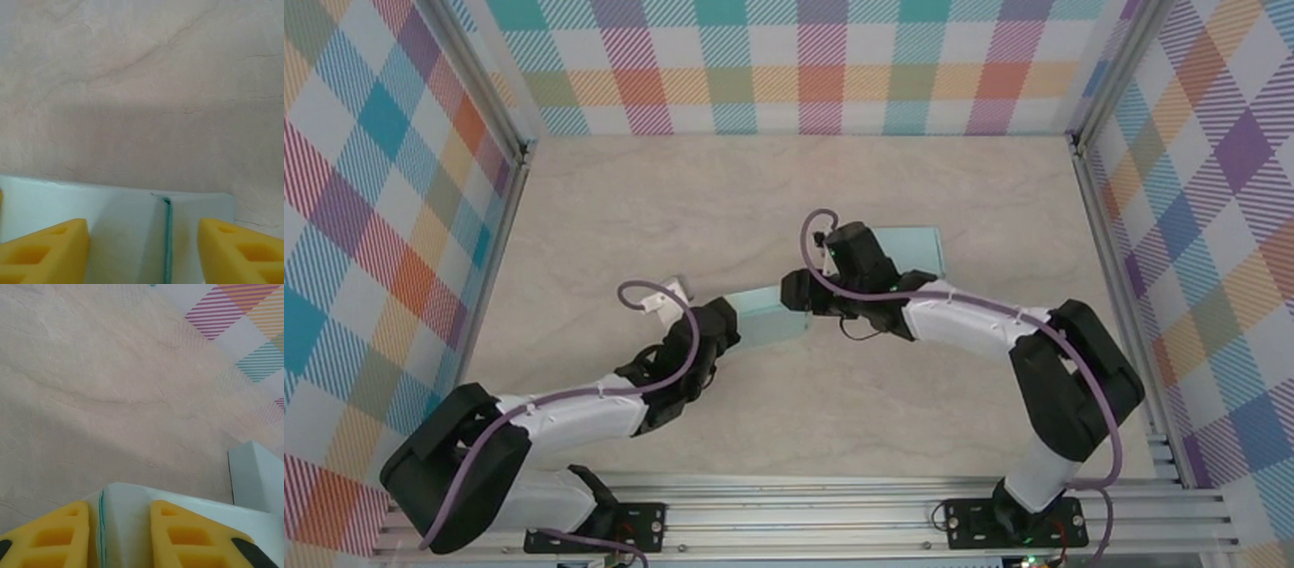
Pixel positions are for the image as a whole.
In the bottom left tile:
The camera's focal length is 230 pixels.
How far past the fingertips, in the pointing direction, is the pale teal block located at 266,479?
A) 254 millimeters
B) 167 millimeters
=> B) 167 millimeters
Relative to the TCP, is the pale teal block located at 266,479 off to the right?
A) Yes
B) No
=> A) Yes
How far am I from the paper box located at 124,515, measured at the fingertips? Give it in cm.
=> 1.3 centimeters
